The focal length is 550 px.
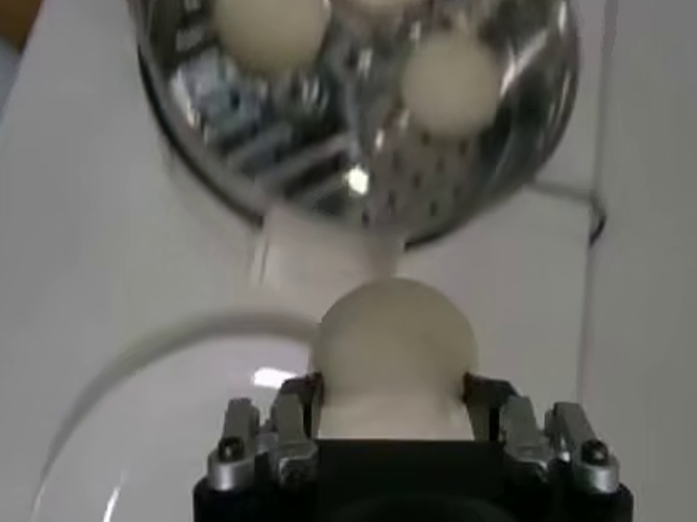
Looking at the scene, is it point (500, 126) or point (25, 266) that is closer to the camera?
point (500, 126)

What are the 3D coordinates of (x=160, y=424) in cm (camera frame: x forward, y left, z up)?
(45.1, 15.3, -13.3)

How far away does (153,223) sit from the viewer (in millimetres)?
489

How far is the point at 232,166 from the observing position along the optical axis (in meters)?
0.37

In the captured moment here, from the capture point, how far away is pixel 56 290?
0.46m

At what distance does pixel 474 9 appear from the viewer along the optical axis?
42.8 cm

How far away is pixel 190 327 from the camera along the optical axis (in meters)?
0.48

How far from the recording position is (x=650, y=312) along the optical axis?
593 millimetres

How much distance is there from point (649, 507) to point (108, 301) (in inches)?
22.20

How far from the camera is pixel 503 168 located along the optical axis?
37.2 cm

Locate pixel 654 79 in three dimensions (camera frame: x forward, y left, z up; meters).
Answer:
(0.648, -0.372, 0.221)

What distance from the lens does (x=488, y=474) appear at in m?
0.15

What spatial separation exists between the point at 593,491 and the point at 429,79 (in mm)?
316

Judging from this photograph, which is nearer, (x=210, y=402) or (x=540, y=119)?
(x=540, y=119)

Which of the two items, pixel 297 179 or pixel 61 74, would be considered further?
pixel 61 74

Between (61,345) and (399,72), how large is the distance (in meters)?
0.35

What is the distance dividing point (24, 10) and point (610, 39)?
1.24m
